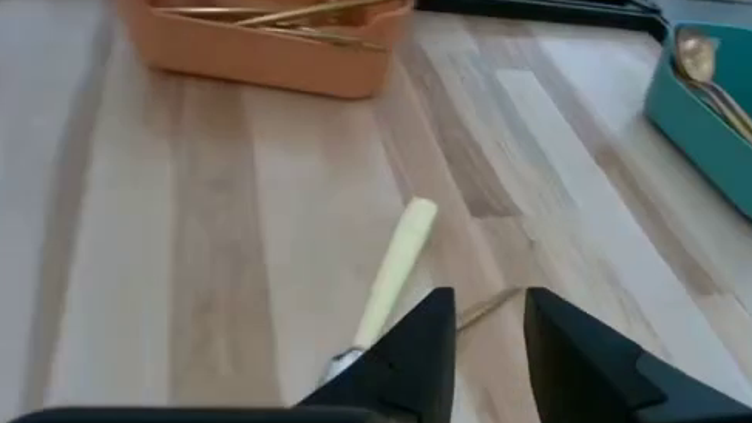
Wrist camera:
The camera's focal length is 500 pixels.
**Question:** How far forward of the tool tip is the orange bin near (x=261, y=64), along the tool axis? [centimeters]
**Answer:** Still 27.5 centimeters.

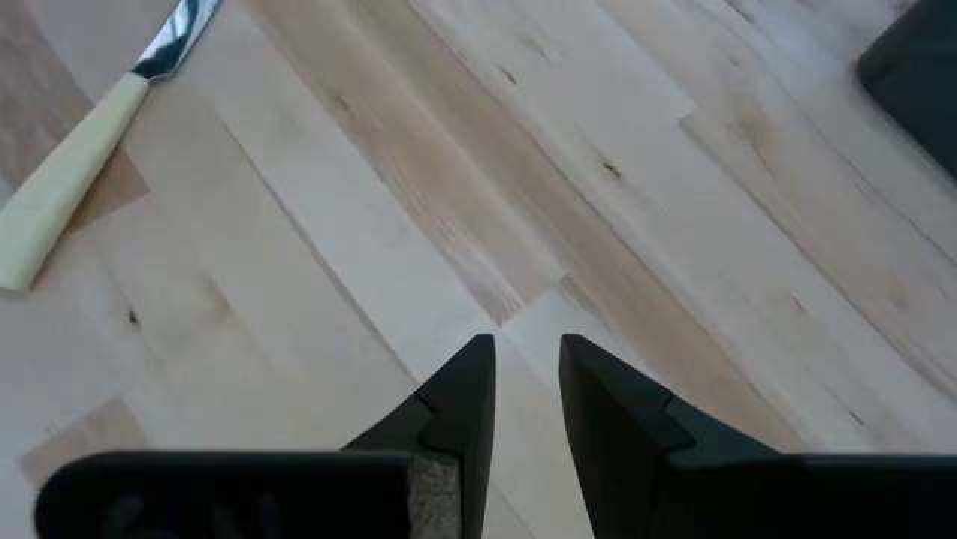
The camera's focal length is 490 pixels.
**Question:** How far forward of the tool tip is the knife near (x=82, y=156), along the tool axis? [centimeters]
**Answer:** Still 12.2 centimeters.

